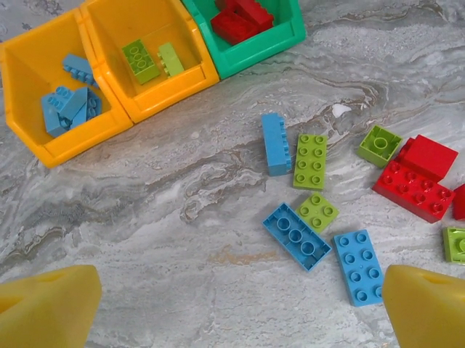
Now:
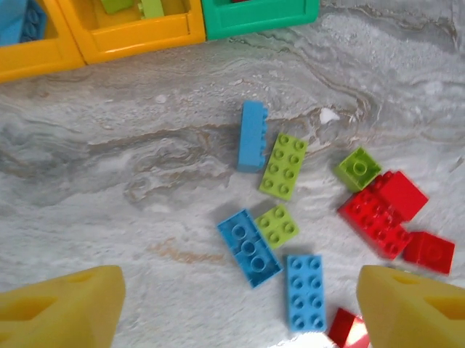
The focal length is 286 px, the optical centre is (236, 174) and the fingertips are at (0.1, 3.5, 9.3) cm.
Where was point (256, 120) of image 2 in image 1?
[275, 128]
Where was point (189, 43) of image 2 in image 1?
[207, 86]
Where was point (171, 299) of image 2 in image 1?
[238, 299]
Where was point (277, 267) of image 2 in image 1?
[327, 247]
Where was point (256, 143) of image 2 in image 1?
[279, 147]
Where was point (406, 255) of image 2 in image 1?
[455, 214]
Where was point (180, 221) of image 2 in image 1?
[231, 229]
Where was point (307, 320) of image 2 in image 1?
[369, 292]
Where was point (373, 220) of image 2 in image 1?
[408, 186]
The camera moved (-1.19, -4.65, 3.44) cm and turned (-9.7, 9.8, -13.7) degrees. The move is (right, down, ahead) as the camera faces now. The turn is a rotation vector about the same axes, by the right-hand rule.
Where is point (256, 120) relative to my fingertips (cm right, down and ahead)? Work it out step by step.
Same point in image 1: (275, 128)
Lens distortion: small
Corrected for the turn = (275, 128) rotated by (9.7, -9.8, 13.7) degrees = (243, 83)
Parallax in y = 83 − 120 = -37 px
Pixels from centre = 83 − 174 = -91 px
Depth = (focal length × move down − pixels from centre × move ahead) ÷ parallax = (286 × (-4.65) − (-91) × 3.44) ÷ (-37) = (-1329.9 − (-313.04)) ÷ (-37) = -1016.86 ÷ (-37) = 27.5 cm
Right of the camera = (x − centre x) × depth ÷ focal length = (256 − 236) × 27.5 ÷ 286 = 1.9 cm
Down from the camera = (y − centre y) × depth ÷ focal length = (120 − 174) × 27.5 ÷ 286 = -5.2 cm
From the fingertips = (right, down, depth) − fingertips = (1.9, -5.2, 27.5) − (0.1, 3.5, 9.3) = (1.8, -8.7, 18.2) cm
Would closing now pinch that exact spot? no
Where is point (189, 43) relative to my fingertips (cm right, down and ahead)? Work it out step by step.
Same point in image 1: (207, 86)
Lens distortion: small
Corrected for the turn = (207, 86) rotated by (9.7, -9.8, 13.7) degrees = (183, 15)
Parallax in y = 15 − 43 = -28 px
Pixels from centre = 15 − 174 = -159 px
Depth = (focal length × move down − pixels from centre × move ahead) ÷ parallax = (286 × (-4.65) − (-159) × 3.44) ÷ (-28) = (-1329.9 − (-546.96)) ÷ (-28) = -782.94 ÷ (-28) = 28.0 cm
Right of the camera ≈ -4.6 cm
Down from the camera ≈ -13.0 cm
From the fingertips = (right, down, depth) − fingertips = (-4.6, -13.0, 28.0) − (0.1, 3.5, 9.3) = (-4.7, -16.5, 18.7) cm
Would closing now pinch that exact spot? no
